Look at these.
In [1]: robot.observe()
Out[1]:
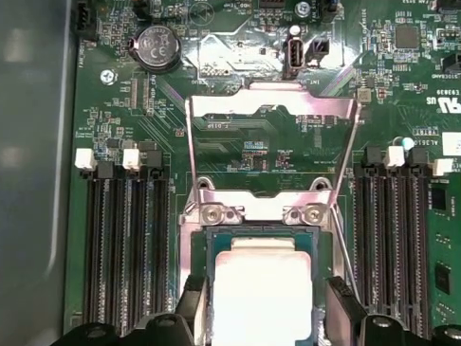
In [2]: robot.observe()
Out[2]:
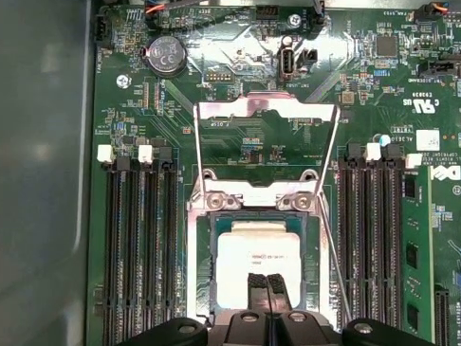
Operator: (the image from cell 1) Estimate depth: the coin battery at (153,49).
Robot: It's 17.8 cm away.
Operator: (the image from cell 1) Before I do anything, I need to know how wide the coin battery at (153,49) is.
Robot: Maybe 2.3 cm.
